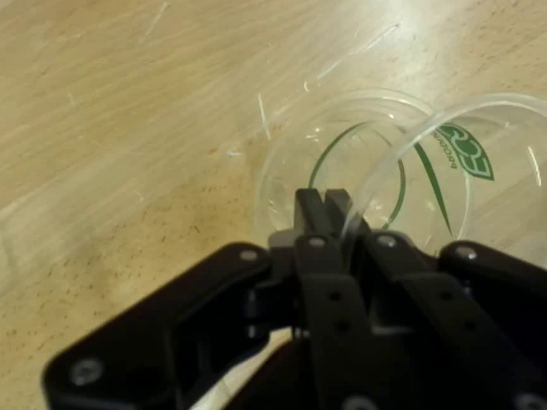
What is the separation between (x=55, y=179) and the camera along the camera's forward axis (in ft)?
0.82

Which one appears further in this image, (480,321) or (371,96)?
(371,96)

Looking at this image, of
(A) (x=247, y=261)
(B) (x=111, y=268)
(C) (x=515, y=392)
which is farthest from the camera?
(B) (x=111, y=268)

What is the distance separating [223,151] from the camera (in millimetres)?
269

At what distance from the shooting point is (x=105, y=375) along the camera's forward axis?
7.8 centimetres

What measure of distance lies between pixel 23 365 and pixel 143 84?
17.8 cm

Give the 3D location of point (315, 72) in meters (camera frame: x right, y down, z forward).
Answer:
(0.024, -0.077, 0.273)

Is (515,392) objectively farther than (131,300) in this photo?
No

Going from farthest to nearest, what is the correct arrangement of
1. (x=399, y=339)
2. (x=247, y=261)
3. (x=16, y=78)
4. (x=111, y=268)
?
(x=111, y=268)
(x=16, y=78)
(x=247, y=261)
(x=399, y=339)

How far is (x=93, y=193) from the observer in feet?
0.84

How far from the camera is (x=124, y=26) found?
9.58 inches

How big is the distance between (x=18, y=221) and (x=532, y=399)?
253 millimetres

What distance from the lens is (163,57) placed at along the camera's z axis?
0.25m

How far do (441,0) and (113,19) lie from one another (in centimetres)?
19.1

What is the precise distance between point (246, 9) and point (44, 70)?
0.373 ft

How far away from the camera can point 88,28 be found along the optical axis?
0.24 meters

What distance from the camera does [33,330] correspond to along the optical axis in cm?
26.1

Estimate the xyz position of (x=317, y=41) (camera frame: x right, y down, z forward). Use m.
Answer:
(0.025, -0.095, 0.270)

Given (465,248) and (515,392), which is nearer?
(515,392)

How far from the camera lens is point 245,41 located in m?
0.26

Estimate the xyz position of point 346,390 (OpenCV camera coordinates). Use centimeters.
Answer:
(1.1, 2.8, 7.1)

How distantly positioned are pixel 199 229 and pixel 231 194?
0.093ft

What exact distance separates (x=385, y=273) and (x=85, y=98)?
0.20m
